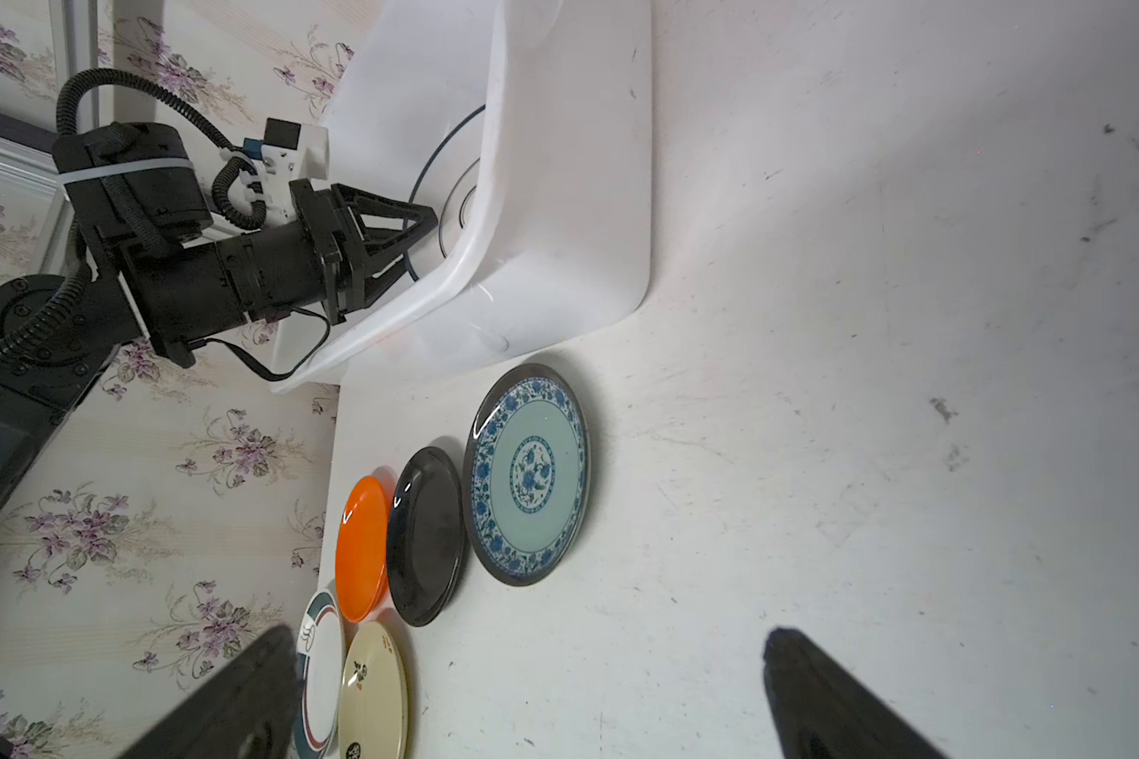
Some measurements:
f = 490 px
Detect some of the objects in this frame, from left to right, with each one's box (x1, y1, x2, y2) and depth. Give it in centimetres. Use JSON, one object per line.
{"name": "orange plate", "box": [335, 476, 391, 623], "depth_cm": 56.9}
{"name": "black plate", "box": [386, 446, 467, 627], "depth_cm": 47.0}
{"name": "blue floral plate", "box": [462, 364, 590, 586], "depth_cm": 38.3}

